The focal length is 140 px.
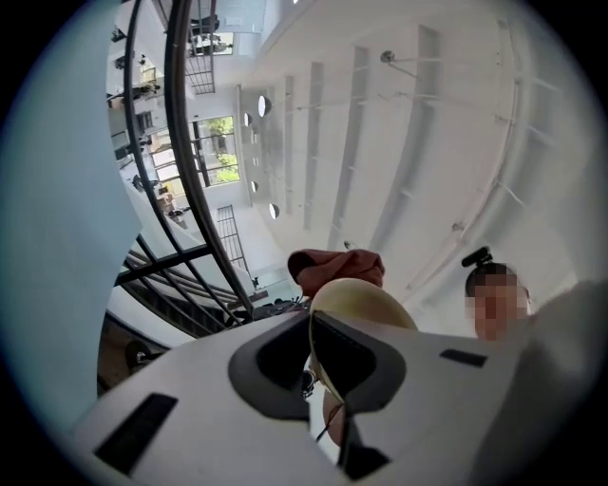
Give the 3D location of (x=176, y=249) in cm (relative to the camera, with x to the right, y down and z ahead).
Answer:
(-72.3, 4.5, 63.4)

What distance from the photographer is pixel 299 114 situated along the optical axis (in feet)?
11.995

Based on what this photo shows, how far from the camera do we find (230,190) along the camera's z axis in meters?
6.458

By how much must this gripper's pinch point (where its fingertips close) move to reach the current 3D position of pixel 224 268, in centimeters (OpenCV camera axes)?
(-54.5, 12.6, 75.2)

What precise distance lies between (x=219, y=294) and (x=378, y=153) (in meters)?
4.699

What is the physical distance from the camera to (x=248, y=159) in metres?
5.858

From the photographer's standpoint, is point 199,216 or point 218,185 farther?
point 218,185

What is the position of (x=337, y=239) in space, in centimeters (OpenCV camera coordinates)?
(101.7, -4.6, 453.2)

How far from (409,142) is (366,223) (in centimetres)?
191.0

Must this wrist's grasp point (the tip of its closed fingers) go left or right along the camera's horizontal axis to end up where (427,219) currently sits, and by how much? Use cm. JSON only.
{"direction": "right", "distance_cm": 195.6}

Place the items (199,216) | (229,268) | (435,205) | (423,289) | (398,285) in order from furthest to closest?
(398,285), (423,289), (435,205), (229,268), (199,216)

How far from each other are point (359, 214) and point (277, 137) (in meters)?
4.531

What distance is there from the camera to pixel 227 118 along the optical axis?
493.0 cm

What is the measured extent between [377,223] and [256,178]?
606.6cm

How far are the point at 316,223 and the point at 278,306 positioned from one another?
14.384ft

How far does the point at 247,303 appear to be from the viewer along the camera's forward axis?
1.215 metres

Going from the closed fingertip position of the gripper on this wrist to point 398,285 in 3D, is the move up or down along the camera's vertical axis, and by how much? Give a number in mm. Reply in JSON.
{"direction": "down", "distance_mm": 872}

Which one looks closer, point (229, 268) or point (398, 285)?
point (229, 268)

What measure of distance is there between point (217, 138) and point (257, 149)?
7.287 feet

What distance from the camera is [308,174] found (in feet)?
14.427

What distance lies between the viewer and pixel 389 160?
7.069 ft

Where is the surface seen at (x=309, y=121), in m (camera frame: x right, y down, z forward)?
(0.088, -3.407, 3.381)

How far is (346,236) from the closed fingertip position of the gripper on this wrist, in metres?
4.123

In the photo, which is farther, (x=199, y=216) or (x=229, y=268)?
(x=229, y=268)

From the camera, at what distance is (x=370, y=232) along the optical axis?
3.112 m

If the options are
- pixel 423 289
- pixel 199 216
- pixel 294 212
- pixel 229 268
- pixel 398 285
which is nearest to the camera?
pixel 199 216

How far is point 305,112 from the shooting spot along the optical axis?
3.411 metres
